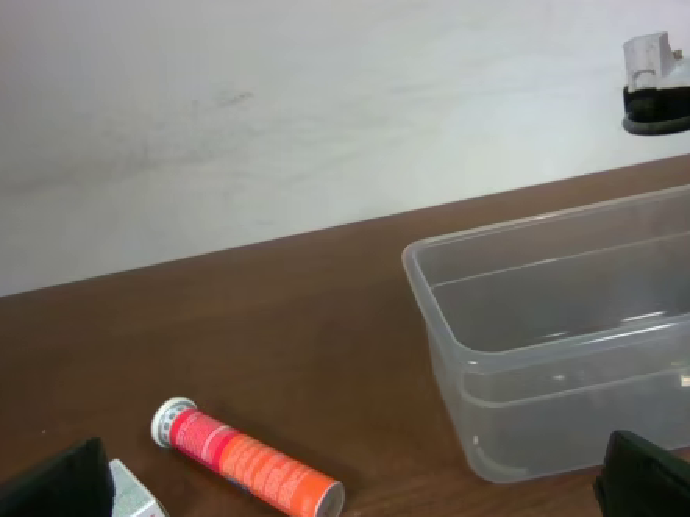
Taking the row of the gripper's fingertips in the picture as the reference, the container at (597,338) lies above it.
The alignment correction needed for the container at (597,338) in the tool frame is 109mm to the right and 54mm down.
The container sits 234mm from the camera.
